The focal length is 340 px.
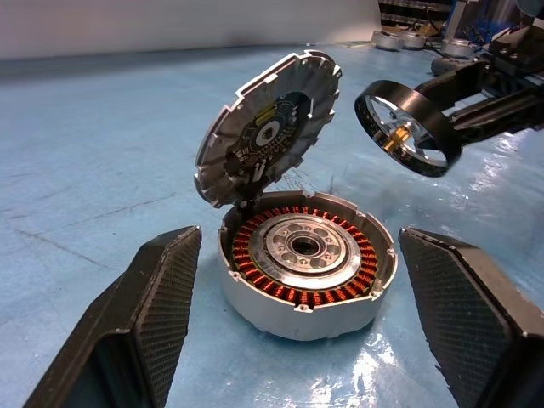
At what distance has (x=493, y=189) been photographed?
1.096ft

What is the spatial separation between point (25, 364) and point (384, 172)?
31.5 centimetres

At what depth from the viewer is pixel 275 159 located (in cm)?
19.7

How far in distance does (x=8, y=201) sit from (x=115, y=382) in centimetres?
25.0

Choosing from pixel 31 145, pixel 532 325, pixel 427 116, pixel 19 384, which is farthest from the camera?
pixel 31 145

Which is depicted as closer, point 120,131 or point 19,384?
point 19,384

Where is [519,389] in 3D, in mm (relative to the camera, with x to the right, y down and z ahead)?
(45, 34, 61)

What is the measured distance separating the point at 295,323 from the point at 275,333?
14mm

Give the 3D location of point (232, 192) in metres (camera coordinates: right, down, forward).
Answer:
(-0.022, -0.008, 0.183)

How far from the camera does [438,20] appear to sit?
1023mm

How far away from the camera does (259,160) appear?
0.612 ft

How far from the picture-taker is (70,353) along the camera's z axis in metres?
0.058

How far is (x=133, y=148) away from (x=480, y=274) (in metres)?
0.325

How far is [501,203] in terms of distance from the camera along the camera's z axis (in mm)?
315

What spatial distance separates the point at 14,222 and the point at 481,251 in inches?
10.64

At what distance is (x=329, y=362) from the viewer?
162 millimetres

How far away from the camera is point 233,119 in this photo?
13.9cm

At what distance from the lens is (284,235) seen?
0.189 m

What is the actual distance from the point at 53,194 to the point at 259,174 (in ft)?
0.569

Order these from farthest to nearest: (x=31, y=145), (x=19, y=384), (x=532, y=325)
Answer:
1. (x=31, y=145)
2. (x=19, y=384)
3. (x=532, y=325)

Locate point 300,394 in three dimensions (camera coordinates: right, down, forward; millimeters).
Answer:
(12, 84, 148)

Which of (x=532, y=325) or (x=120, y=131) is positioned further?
(x=120, y=131)
